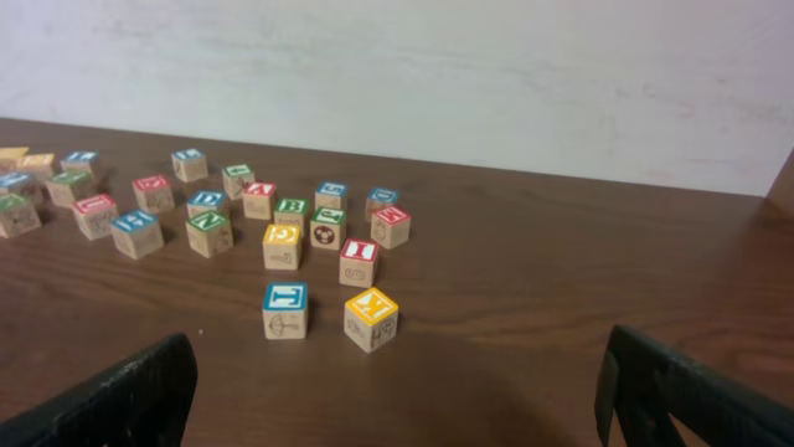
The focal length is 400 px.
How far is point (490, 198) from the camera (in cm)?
53.7
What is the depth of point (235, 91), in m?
0.583
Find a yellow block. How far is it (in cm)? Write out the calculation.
Location: (370, 304)
Endpoints: (357, 315), (388, 296)
Size in pixels = √((388 − 357)² + (315 − 296)²) = 36 px
Real size ≈ 2.9 cm
Distance = focal length × real size ÷ size in pixels = 400 × 2.9 ÷ 36 = 32.2 cm
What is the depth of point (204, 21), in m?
0.537
